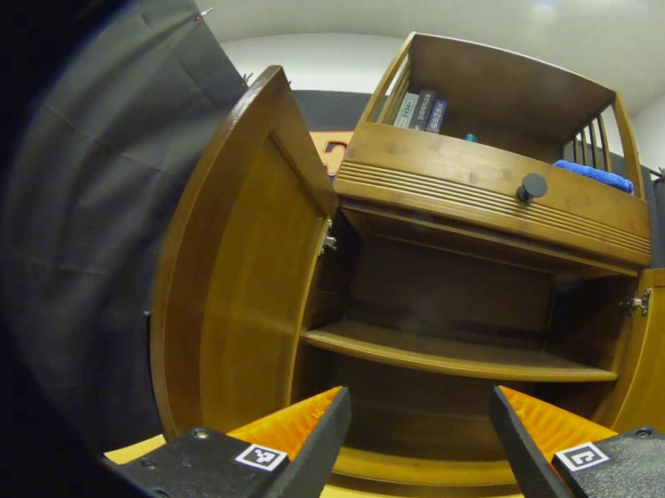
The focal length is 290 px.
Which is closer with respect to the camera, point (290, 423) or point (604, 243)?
point (290, 423)

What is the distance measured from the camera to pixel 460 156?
368 mm

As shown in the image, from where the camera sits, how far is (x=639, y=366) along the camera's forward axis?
19.9cm

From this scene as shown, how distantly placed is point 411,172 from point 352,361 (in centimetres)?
53.4

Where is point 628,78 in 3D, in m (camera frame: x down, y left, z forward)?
(-1.222, -1.569, 0.662)

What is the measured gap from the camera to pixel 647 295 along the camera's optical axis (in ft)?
0.737

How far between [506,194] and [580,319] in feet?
1.331

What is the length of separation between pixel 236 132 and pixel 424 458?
67.5cm

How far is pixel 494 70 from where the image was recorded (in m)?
0.503

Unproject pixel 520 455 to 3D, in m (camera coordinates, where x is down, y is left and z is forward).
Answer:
(0.092, -0.061, 0.063)

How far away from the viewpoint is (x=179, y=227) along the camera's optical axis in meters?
0.128

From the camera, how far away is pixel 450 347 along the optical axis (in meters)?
0.500

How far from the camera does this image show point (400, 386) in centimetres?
64.8

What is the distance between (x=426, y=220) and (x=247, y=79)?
3.875 feet

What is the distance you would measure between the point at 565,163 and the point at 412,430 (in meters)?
0.773

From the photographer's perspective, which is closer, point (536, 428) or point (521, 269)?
point (536, 428)

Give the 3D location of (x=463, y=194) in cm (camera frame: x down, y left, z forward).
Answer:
(-8.7, -17.5, 35.4)

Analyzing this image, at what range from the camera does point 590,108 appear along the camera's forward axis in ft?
1.407

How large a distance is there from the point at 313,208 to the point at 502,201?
0.256 metres

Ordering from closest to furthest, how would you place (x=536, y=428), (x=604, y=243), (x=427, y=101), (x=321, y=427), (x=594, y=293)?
(x=536, y=428) → (x=321, y=427) → (x=604, y=243) → (x=594, y=293) → (x=427, y=101)

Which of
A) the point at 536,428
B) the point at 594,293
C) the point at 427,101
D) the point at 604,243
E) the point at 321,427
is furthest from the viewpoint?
the point at 427,101

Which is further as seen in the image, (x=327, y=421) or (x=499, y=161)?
(x=499, y=161)

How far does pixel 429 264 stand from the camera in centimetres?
67.1
